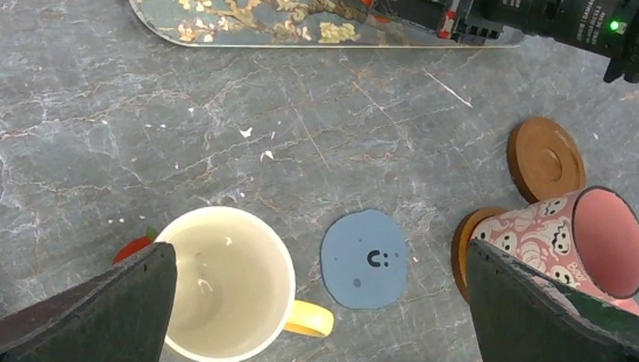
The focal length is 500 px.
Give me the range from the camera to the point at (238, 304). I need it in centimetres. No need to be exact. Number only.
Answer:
33
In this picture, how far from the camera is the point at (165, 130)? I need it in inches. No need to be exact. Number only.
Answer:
15
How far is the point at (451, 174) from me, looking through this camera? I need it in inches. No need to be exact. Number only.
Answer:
19
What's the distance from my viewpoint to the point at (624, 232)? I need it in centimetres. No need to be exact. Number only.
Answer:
39
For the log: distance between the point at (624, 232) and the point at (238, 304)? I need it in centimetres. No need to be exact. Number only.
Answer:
31
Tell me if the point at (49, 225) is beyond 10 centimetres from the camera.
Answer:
yes
